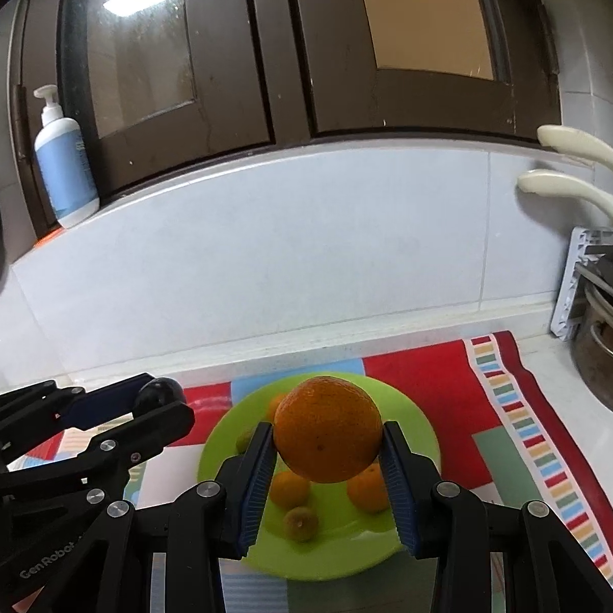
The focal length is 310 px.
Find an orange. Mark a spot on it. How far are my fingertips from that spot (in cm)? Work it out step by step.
Where the fingertips would meet: pixel (329, 431), depth ~ 12.9 cm
Orange: pixel (326, 423), depth ~ 10.0 cm
Forward = object depth - fingertip depth = 10.0 - 12.9 = -2.9 cm
Right of the fingertips ~ -0.1 cm
Down from the fingertips ~ -1.1 cm
Distance = sqrt(forward**2 + right**2 + down**2) = sqrt((-2.9)**2 + (-0.1)**2 + (-1.1)**2) = 3.1 cm
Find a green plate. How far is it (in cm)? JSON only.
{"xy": [352, 541], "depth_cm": 20.5}
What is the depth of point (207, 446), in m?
0.285
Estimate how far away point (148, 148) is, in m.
0.264
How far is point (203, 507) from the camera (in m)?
0.067
